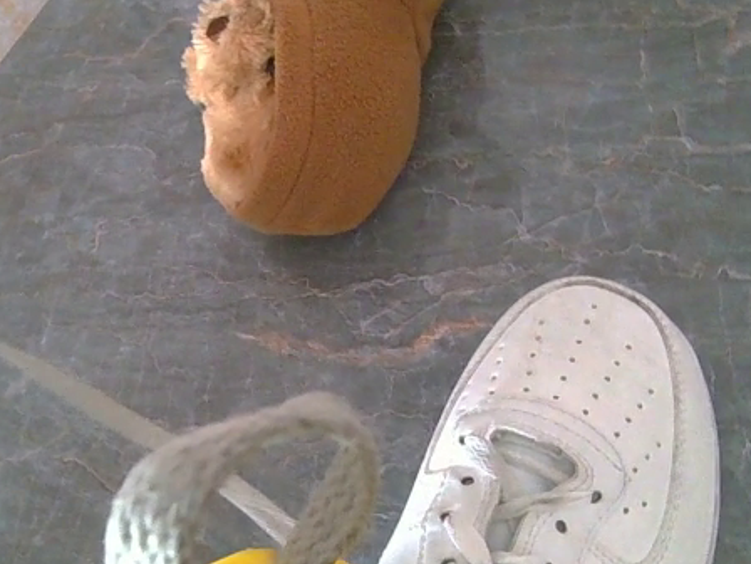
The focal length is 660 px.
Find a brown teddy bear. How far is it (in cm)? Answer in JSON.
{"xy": [304, 61], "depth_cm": 27.5}
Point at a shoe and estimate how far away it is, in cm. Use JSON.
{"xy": [560, 514], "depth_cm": 19.0}
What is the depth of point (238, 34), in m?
0.285
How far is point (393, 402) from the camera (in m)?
0.296
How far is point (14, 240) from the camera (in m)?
0.445
